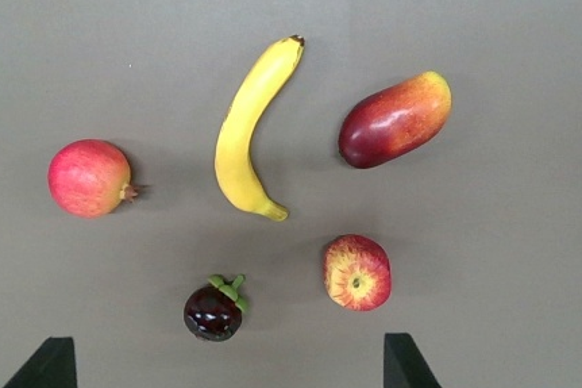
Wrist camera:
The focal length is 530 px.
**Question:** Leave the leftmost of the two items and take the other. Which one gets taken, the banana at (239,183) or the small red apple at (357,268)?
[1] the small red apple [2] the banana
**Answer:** 1

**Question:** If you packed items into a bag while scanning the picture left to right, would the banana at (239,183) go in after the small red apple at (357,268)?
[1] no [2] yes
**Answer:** 1

